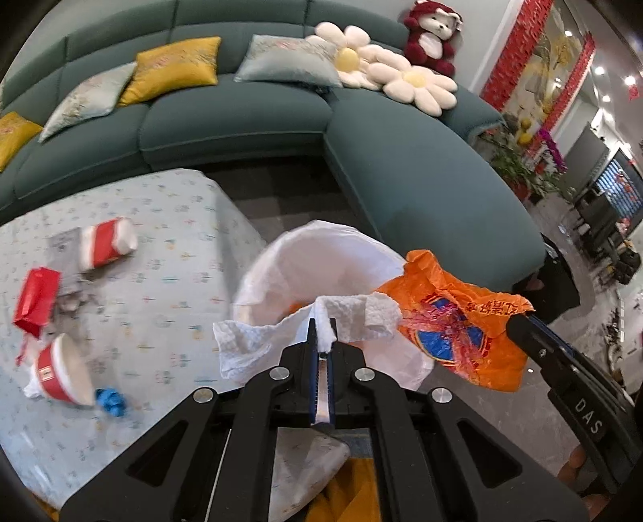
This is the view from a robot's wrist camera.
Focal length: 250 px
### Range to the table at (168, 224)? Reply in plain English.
Maybe 32.1 centimeters.

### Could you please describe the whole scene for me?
A black gripper is holding a white cloth-like item in a living room, above a bin with a white liner. To the left is a table with a pale patterned cover holding paper cups and bits of litter, and an orange wrapper is by the bin. Behind them is a curved green sofa with yellow and pale cushions and some plush toys.

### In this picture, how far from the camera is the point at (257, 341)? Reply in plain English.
Looks like 14.4 centimeters.

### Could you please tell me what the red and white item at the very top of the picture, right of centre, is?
It is a plush toy that looks like a bear.

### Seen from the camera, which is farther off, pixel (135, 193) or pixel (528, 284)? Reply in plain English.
Pixel (528, 284) sits farther back.

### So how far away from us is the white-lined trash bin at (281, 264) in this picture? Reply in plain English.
Looks like 31.4 centimeters.

